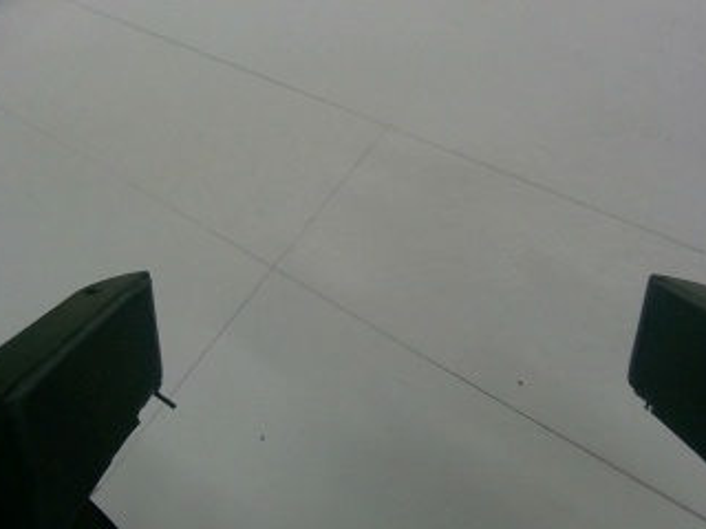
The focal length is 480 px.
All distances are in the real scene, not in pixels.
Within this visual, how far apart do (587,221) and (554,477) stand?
0.103 meters

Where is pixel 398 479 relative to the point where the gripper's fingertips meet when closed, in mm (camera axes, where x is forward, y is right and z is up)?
(51, 8, -67)

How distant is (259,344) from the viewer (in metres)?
0.193

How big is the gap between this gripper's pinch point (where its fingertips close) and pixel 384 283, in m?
0.087

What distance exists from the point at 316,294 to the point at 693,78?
20.8cm

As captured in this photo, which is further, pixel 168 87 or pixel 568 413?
pixel 168 87

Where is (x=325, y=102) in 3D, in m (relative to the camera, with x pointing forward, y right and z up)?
(0.253, -0.015, 0.086)

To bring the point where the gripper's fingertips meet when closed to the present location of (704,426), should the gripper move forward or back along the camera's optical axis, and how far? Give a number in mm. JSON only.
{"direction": "back", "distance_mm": 34}

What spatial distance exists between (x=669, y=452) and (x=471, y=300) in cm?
8.1

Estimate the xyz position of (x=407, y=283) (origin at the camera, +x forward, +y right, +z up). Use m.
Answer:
(0.198, 0.022, -0.008)

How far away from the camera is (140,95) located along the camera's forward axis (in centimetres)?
27.3

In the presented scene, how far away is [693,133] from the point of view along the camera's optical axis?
0.216m

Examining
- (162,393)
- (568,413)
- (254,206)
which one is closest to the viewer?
(568,413)

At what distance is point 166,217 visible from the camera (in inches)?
9.02

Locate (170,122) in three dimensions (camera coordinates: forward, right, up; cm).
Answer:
(26.0, -9.9, 7.8)

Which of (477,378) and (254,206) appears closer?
(477,378)

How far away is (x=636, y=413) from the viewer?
0.536 ft

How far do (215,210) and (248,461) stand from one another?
0.377 feet

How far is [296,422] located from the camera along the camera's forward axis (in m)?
0.177

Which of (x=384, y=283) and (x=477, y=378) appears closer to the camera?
(x=477, y=378)

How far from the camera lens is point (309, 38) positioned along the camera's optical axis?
0.279 m

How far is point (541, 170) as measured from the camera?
21.6 cm

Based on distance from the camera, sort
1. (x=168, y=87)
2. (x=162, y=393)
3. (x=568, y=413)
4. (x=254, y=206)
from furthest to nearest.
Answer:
(x=168, y=87) > (x=254, y=206) > (x=162, y=393) > (x=568, y=413)

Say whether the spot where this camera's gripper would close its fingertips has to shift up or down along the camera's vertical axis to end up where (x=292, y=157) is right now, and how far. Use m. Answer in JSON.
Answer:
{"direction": "up", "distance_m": 0.059}

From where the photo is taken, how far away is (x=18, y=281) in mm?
222

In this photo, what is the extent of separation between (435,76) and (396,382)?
16.3 centimetres

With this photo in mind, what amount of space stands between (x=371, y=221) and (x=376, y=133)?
52 millimetres
